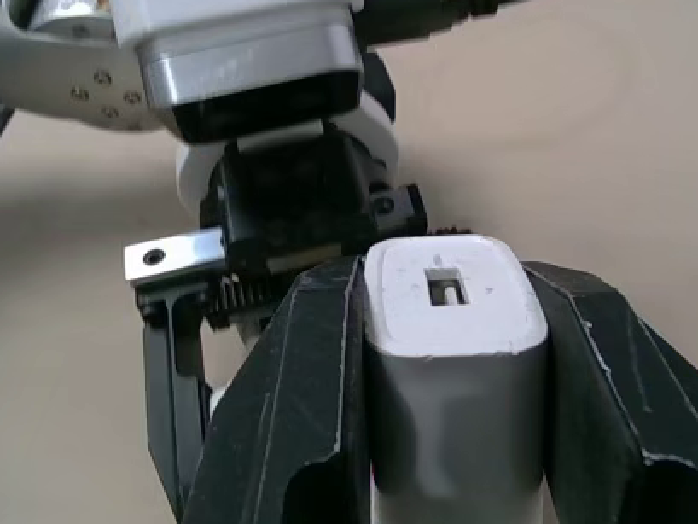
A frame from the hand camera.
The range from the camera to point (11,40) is 21.5 cm.
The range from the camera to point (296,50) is 12.5 cm.
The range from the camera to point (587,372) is 6.8 cm.
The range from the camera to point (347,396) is 6.5 cm.
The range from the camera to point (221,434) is 6.3 cm.
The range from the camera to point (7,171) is 31.5 cm.
